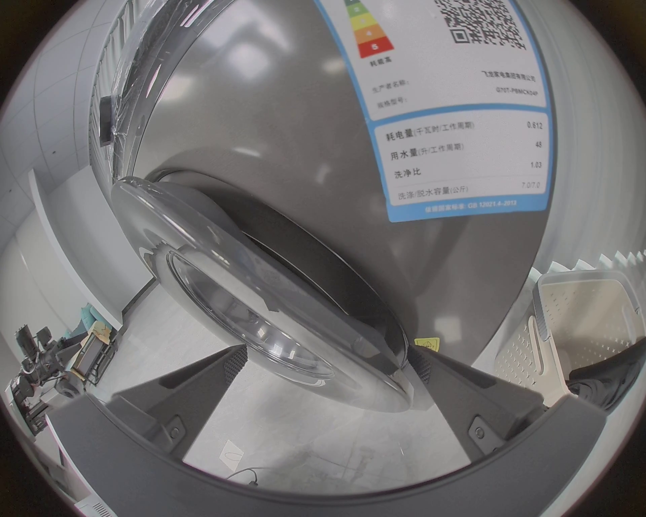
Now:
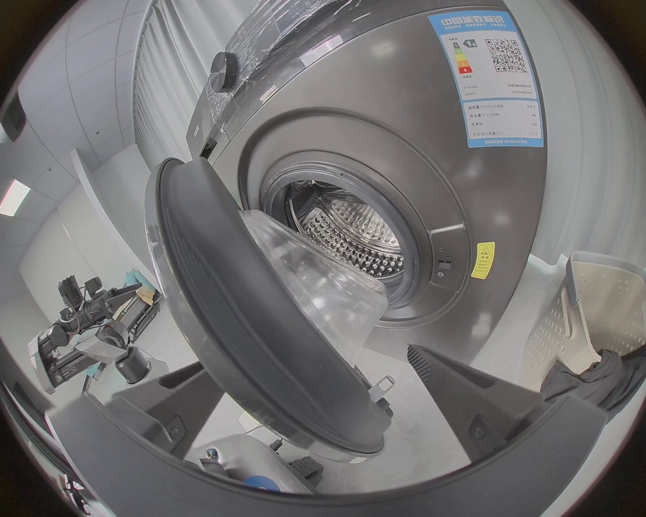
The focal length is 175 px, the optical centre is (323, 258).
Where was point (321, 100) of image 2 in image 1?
[174, 157]
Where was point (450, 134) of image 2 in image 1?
[350, 198]
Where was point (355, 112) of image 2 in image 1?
[209, 171]
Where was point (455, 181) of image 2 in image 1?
[370, 272]
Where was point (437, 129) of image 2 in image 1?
[325, 191]
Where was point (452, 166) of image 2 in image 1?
[362, 251]
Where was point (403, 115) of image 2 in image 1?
[266, 171]
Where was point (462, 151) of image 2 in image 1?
[377, 228]
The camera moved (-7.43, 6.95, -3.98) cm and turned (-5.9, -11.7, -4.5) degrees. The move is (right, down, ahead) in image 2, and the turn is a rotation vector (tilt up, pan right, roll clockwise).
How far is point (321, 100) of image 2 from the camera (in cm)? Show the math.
In image 1: (174, 157)
Lens distortion: too large to triangulate
Depth ≈ 13.6 cm
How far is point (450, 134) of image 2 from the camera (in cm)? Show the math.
In image 1: (350, 198)
Lens distortion: too large to triangulate
Depth ≈ 10.1 cm
